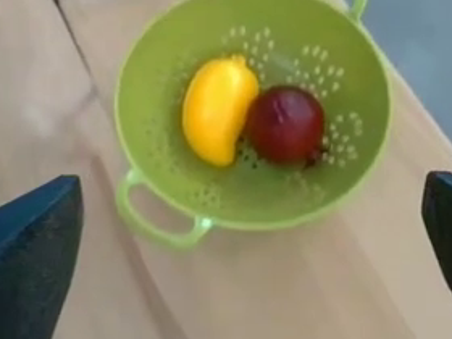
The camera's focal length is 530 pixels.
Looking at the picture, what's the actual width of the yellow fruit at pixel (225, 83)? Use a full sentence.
A grasp on the yellow fruit at pixel (225, 83) requires a jaw opening of about 4.0 cm.
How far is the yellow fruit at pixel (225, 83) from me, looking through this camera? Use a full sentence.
Seen from the camera, the yellow fruit at pixel (225, 83) lies at a depth of 32.0 cm.
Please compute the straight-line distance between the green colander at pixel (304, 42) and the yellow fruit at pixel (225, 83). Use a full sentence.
Measured in 3D, the distance from the green colander at pixel (304, 42) to the yellow fruit at pixel (225, 83) is 5.9 cm.
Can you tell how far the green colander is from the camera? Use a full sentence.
Looking through the camera, the green colander is about 33.6 cm away.
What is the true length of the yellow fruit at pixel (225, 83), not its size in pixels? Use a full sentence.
End to end, the yellow fruit at pixel (225, 83) spans about 6.6 cm.
